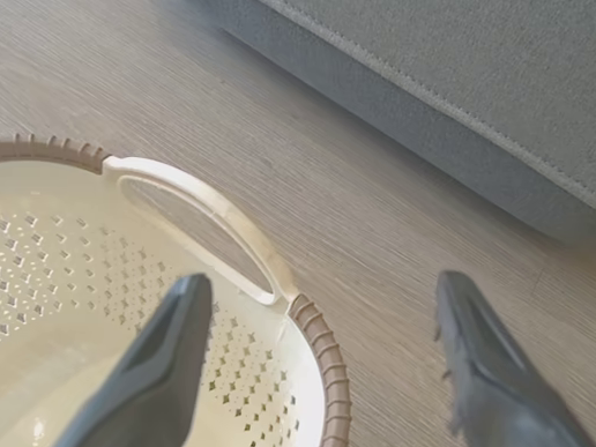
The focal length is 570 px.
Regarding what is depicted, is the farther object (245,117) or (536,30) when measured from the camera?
(245,117)

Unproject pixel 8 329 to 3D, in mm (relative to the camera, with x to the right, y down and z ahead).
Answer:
(-173, 64, 349)

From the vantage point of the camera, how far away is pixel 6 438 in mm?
333

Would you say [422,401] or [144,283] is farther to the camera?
[422,401]

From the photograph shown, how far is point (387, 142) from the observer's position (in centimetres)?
54.1

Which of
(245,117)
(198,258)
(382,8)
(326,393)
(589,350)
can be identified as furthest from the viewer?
(245,117)

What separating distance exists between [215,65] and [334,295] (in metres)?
0.261

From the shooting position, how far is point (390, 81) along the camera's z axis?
1.365ft

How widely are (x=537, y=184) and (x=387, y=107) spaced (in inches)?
5.13

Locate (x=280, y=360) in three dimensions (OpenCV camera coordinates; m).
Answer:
(-0.009, 0.066, 0.274)

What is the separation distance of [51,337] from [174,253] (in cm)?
13.1

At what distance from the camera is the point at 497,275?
481 mm

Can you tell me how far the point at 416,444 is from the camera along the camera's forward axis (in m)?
0.388

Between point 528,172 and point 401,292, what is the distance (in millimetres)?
137

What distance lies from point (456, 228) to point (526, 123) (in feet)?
0.497

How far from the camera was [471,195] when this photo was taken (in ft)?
1.722

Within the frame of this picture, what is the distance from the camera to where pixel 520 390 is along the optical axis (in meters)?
0.075

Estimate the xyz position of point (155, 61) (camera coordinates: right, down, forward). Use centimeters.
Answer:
(-13.4, -15.2, 53.7)

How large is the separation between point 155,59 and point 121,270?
11.16 inches

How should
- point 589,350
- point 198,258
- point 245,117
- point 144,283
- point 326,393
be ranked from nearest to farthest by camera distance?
point 326,393, point 198,258, point 144,283, point 589,350, point 245,117

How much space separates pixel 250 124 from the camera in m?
0.520

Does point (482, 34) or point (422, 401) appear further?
point (422, 401)

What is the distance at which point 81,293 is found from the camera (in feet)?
1.144
